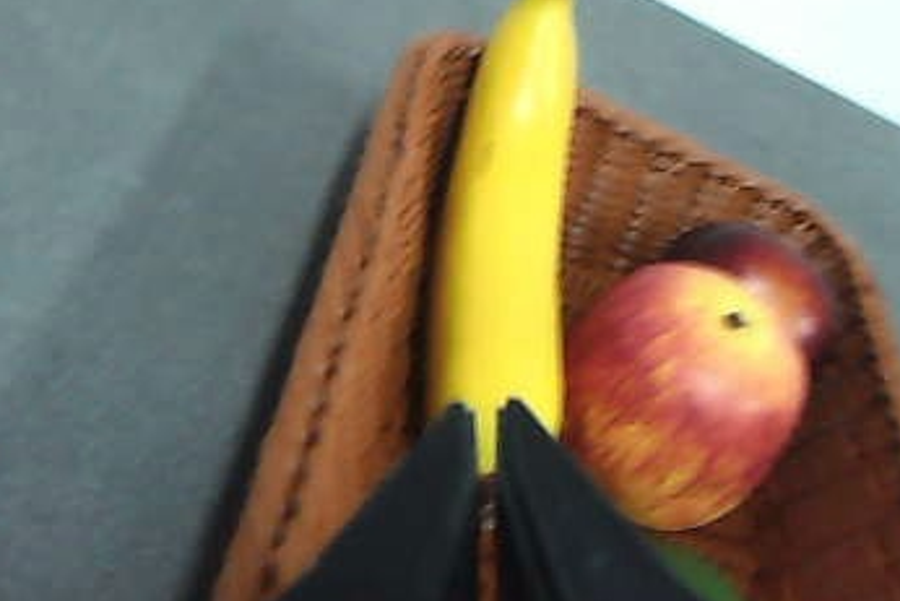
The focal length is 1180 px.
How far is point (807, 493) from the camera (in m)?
0.372
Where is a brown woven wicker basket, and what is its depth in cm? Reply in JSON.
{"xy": [841, 552], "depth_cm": 34.8}
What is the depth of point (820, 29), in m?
0.771
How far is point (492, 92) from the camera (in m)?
0.389
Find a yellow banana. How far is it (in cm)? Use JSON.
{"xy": [495, 339], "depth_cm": 32.1}
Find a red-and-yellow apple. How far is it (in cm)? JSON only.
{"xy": [685, 365], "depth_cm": 32.3}
